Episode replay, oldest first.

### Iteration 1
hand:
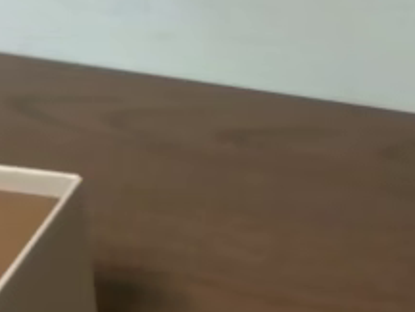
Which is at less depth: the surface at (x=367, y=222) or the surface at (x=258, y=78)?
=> the surface at (x=367, y=222)

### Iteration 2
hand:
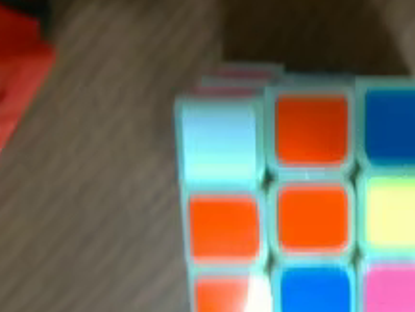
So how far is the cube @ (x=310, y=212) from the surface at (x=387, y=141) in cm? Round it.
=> 2 cm
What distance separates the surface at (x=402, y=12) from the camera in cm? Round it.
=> 17 cm

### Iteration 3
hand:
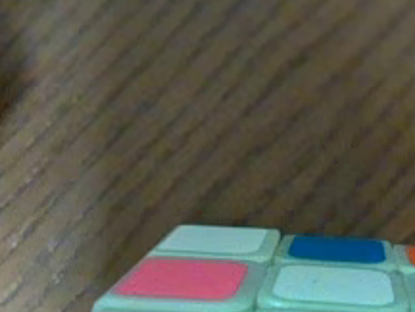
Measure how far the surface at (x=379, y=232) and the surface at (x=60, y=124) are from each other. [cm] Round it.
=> 6 cm
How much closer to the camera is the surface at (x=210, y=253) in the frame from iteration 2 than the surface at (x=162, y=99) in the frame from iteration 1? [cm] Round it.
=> 46 cm

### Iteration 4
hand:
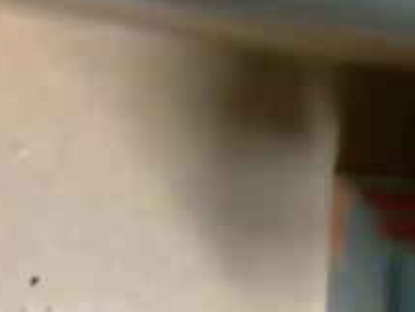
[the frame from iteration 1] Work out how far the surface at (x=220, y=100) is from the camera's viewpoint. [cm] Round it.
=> 60 cm
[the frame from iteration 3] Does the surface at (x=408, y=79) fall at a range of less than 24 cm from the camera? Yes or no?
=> yes
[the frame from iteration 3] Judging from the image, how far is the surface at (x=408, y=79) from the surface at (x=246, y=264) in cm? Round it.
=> 4 cm
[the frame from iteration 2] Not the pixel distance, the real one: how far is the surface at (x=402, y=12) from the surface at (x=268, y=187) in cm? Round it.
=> 8 cm
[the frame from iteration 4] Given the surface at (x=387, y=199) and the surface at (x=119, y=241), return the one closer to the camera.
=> the surface at (x=387, y=199)
